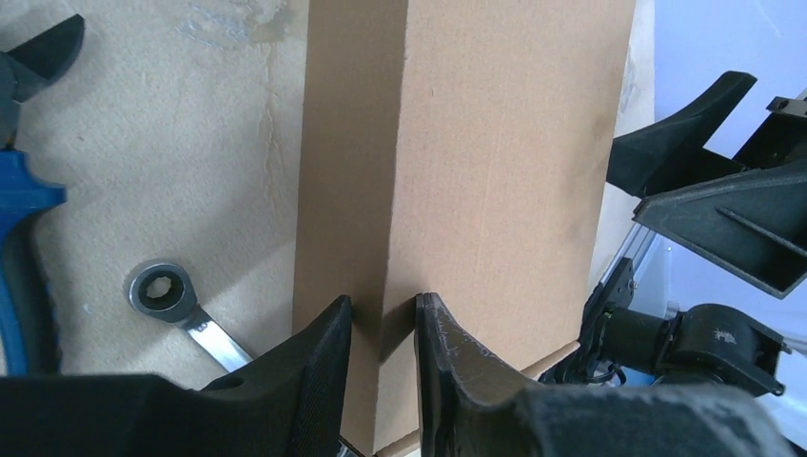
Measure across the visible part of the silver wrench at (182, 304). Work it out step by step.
Real size ≈ 4.5 cm
Opposite edges: (132, 270), (232, 338)
Apparent size = sqrt((232 - 132)^2 + (338 - 270)^2) = 121 px
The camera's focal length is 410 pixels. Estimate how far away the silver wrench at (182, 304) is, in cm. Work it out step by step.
Depth = focal length * real size / apparent size = 410 * 4.5 / 121 = 15.2 cm
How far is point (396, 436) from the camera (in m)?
0.152
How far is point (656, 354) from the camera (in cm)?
40.1
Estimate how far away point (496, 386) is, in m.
0.072
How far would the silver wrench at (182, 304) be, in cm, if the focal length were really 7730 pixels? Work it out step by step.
Depth = focal length * real size / apparent size = 7730 * 4.5 / 121 = 287.5 cm
